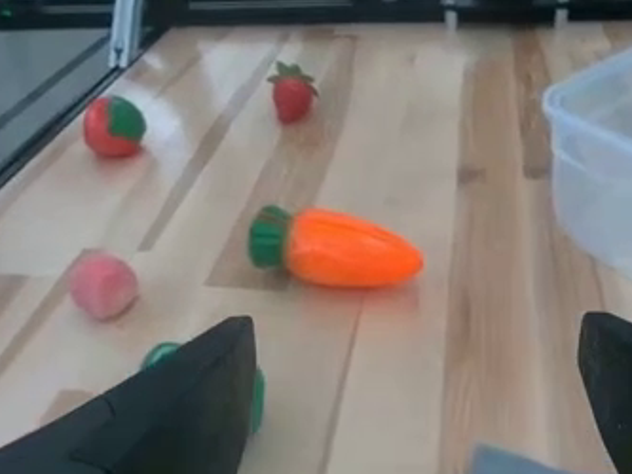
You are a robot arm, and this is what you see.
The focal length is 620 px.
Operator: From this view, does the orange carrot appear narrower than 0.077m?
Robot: yes
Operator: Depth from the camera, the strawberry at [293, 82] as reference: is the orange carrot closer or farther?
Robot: closer
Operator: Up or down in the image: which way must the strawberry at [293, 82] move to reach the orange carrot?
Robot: down
